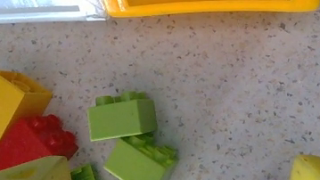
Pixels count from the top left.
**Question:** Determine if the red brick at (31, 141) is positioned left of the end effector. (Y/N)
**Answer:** Y

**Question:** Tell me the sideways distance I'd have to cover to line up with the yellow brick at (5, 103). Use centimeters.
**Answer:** left 10.6 cm

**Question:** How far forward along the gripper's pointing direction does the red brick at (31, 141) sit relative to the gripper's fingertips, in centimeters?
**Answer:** around 9.0 cm

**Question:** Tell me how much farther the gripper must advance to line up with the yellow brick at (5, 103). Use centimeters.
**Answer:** around 10.7 cm

